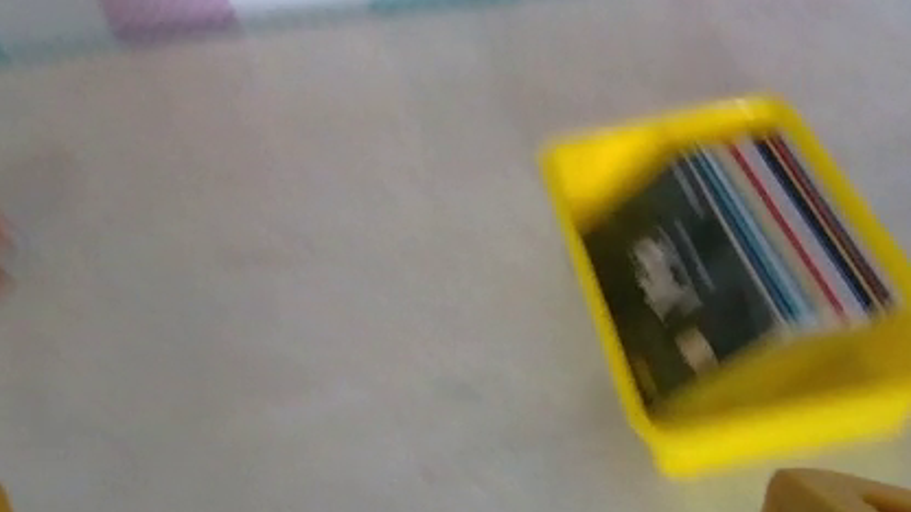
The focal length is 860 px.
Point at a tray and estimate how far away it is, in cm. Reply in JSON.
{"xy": [776, 427], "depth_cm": 24.9}
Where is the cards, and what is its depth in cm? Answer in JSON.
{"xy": [732, 252], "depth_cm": 27.7}
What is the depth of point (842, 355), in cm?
26.4
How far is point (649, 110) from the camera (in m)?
0.389
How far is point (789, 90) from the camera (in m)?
0.379
